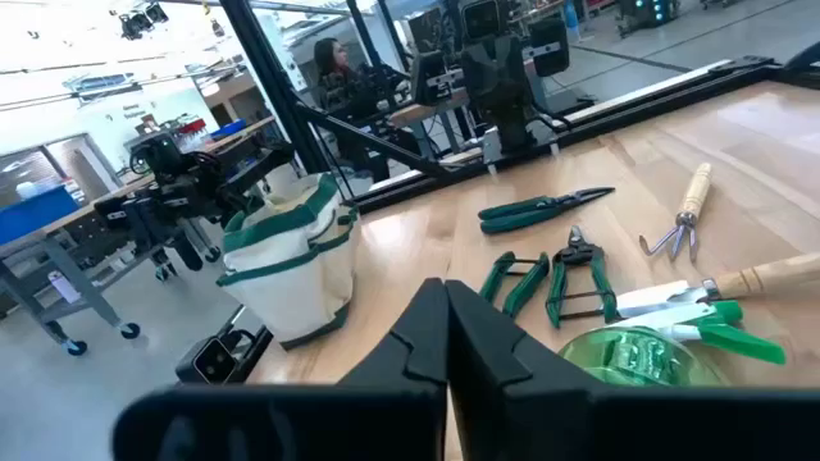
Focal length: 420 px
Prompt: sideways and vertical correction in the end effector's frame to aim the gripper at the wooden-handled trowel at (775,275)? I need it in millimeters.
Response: It's 234 mm to the right and 70 mm down.

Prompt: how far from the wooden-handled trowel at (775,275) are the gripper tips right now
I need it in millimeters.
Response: About 287 mm straight-line.

